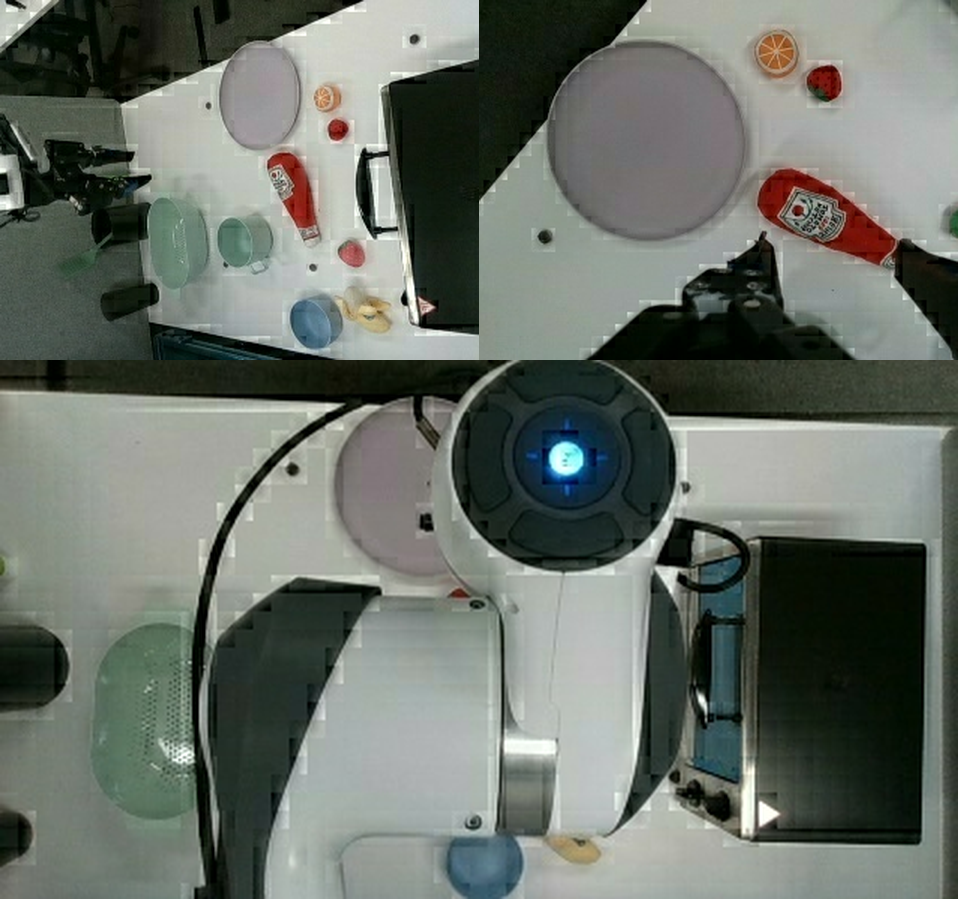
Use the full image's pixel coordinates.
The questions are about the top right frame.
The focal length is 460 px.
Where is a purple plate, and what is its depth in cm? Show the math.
Pixel: (647, 138)
Edge pixels: (647, 41), (647, 239)
Size in the image = 239 - 41 = 198 px
Actual size: about 23.6 cm
Distance from the camera = focal length * actual size / size in the image = 460 * 23.6 / 198 = 54.8 cm
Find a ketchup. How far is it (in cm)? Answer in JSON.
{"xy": [825, 218], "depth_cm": 53.9}
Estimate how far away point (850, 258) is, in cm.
58.1
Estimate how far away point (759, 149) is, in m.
0.576
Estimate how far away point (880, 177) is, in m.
0.582
